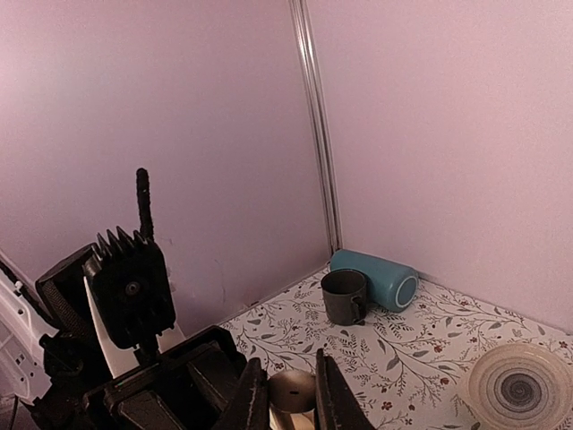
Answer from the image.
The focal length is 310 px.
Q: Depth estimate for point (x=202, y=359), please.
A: Approximately 5.8 inches.
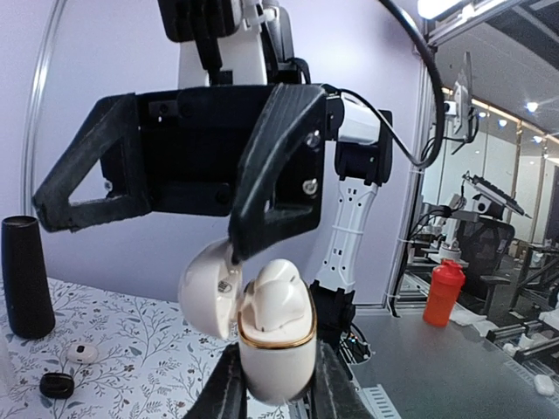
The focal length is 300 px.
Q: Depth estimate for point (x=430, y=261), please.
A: Approximately 48.5 inches.
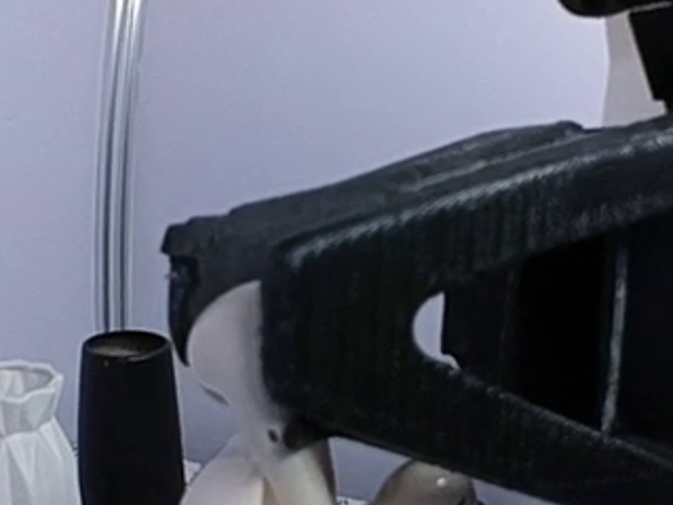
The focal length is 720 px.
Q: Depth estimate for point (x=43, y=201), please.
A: Approximately 29.5 inches.
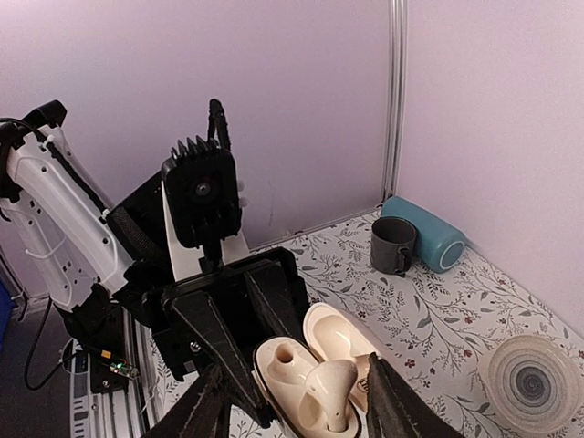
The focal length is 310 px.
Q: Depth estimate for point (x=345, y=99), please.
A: Approximately 27.2 inches.
